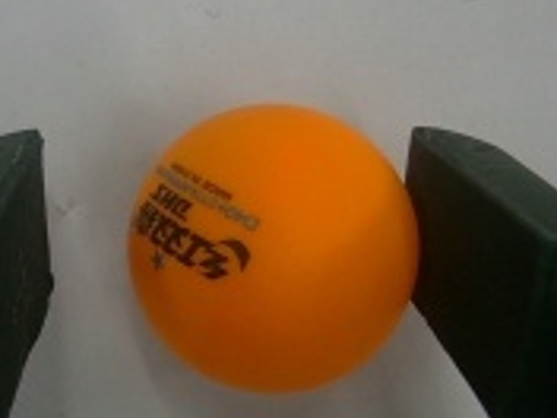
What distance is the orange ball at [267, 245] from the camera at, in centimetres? The orange ball at [267, 245] sits about 7.9 cm away.
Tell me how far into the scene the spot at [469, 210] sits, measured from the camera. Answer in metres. About 0.085 m.
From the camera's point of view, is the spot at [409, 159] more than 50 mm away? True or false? true
